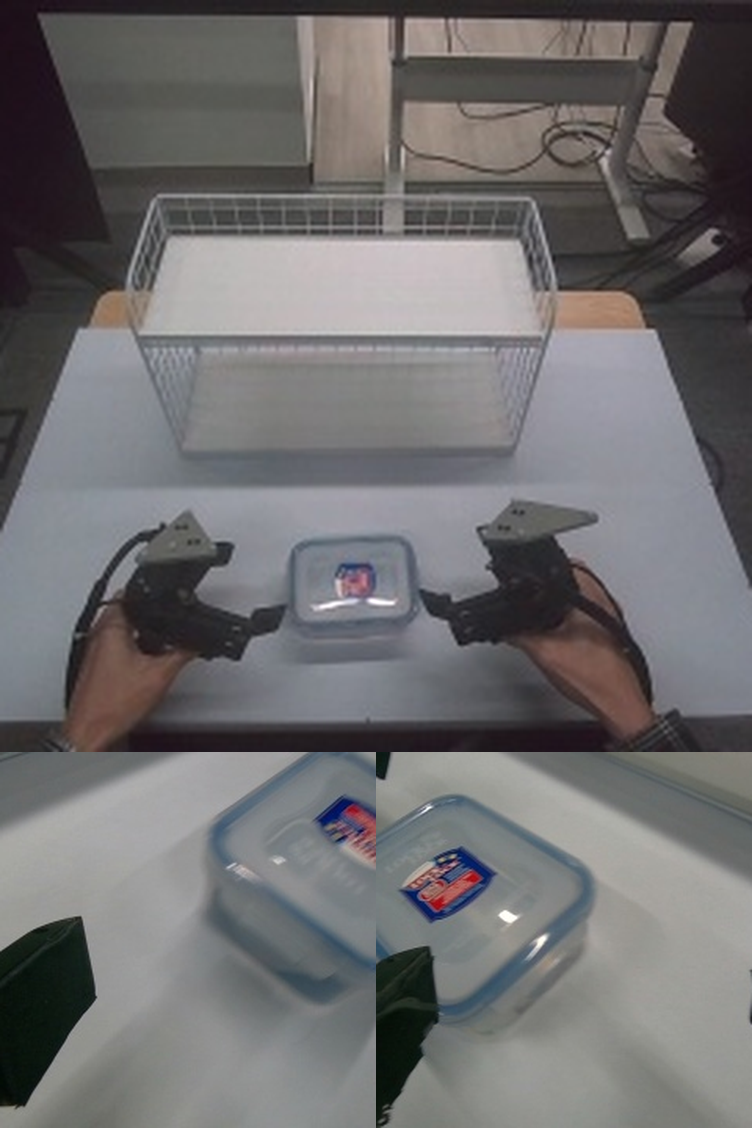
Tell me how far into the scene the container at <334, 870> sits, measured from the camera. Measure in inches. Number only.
5.0
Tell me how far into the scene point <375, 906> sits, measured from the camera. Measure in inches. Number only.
4.8
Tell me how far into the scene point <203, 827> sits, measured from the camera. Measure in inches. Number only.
8.0
